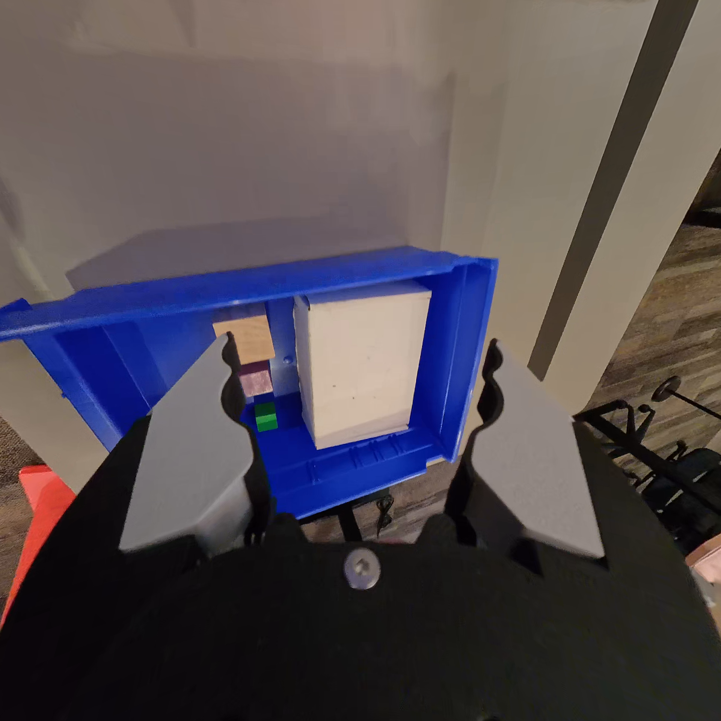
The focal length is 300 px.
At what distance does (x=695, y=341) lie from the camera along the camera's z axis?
215.3 cm

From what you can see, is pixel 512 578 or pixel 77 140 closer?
pixel 512 578

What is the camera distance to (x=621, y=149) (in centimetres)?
30.9

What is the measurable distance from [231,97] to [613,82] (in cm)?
32.8

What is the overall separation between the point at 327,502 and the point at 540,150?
383 mm

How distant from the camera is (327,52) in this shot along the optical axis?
0.196 meters

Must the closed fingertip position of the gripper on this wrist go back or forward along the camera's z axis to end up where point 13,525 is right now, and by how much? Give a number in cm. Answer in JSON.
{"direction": "forward", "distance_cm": 92.1}

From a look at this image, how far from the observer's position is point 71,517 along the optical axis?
0.198 ft

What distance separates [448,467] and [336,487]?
177.9 cm

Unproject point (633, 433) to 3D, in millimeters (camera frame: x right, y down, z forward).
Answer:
(2010, 535, 2228)

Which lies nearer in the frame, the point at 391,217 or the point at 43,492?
the point at 391,217

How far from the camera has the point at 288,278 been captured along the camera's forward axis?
0.195m

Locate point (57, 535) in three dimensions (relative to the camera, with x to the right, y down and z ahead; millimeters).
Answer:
(-57, 33, 57)

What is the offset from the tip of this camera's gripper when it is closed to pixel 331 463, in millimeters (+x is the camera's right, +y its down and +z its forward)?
(-30, 121, 159)

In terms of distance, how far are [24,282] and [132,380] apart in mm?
94

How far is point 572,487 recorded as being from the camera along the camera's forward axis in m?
0.067

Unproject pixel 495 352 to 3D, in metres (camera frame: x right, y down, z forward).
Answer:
(0.052, -0.003, 0.115)

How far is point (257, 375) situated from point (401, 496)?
72.88 inches

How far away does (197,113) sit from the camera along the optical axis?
19.1cm

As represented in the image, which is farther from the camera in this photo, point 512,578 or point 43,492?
point 43,492

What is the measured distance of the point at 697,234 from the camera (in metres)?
1.520

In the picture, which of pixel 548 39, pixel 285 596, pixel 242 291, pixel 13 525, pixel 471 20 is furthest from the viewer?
pixel 13 525

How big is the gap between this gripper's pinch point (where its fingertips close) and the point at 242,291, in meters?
0.073

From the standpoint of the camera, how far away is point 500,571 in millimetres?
49

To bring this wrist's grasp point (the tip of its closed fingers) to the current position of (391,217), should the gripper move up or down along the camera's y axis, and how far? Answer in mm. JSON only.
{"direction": "up", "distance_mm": 111}

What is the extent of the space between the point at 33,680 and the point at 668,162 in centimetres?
55.7

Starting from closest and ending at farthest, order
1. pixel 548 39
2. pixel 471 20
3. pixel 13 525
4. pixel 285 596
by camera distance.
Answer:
pixel 285 596, pixel 471 20, pixel 548 39, pixel 13 525
